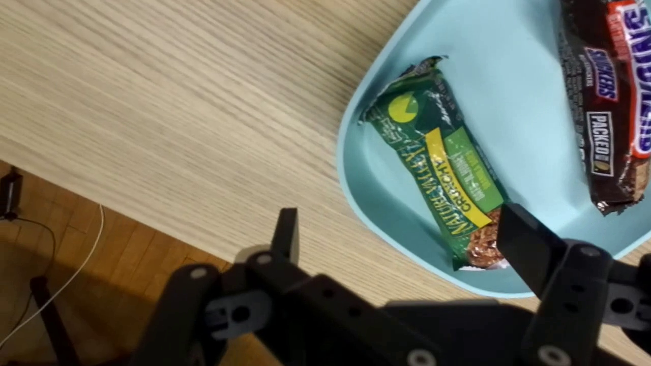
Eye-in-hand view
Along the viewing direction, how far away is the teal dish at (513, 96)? 20.4cm
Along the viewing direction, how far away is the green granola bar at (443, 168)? 20.9cm
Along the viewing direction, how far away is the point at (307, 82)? 20.4cm
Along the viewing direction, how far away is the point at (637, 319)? 11.3cm
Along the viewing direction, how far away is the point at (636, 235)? 22.4cm
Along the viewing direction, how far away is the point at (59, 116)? 21.6cm
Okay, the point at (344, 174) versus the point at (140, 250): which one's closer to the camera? The point at (344, 174)
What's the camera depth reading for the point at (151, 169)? 23.0cm
